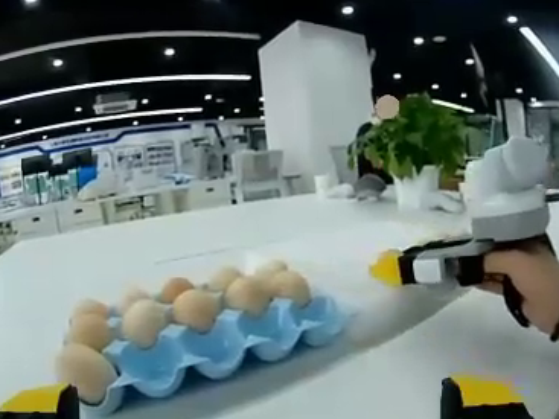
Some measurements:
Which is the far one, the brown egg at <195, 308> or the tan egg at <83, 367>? The brown egg
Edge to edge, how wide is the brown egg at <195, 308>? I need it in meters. Approximately 0.04 meters
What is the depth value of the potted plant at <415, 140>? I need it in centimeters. Approximately 77 centimeters
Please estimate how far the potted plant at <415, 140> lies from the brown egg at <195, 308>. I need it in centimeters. Approximately 77 centimeters
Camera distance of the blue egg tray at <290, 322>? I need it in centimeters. Approximately 26 centimeters
